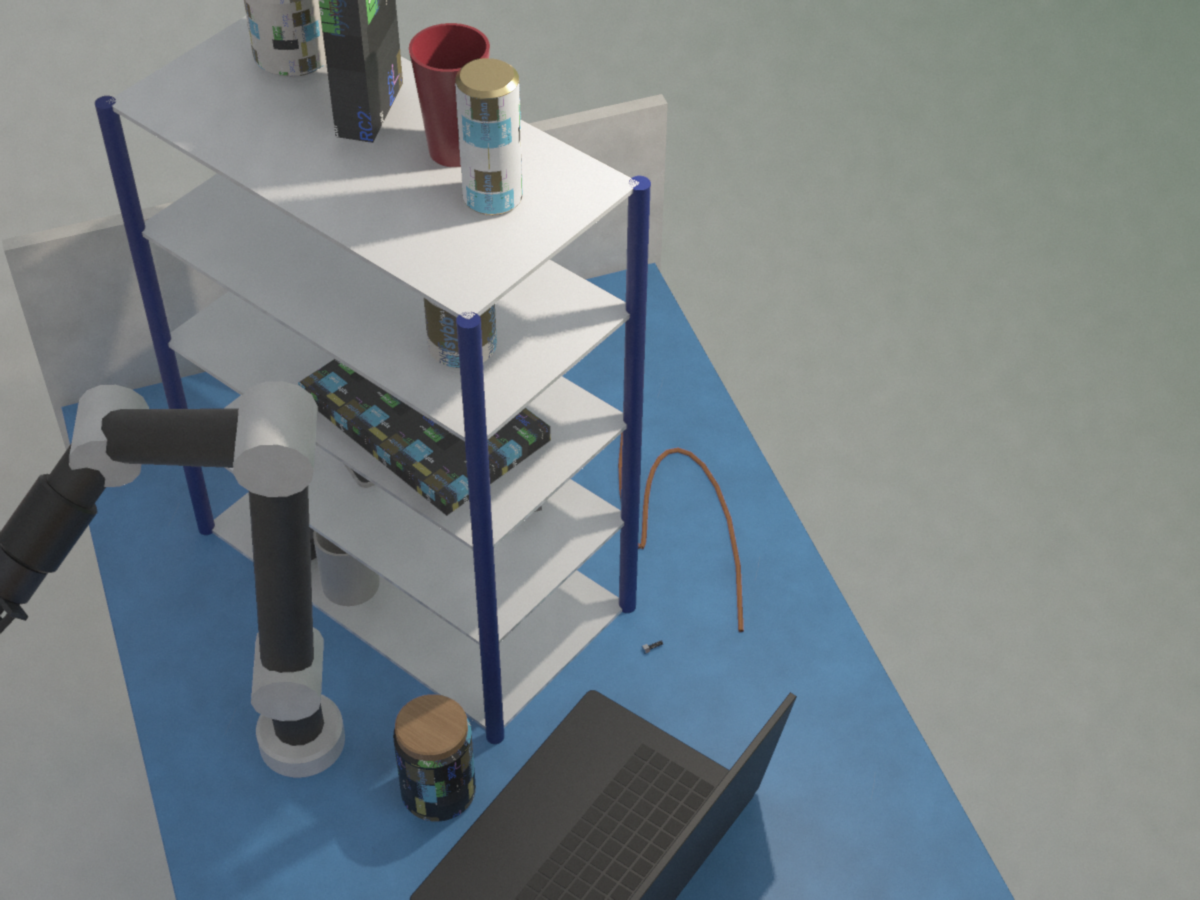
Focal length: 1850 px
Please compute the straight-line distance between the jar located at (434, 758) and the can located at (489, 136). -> 2.1 ft
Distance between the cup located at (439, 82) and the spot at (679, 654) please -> 2.5 ft
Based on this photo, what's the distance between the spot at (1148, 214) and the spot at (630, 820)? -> 7.6 ft
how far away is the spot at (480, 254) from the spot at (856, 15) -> 9.3 ft
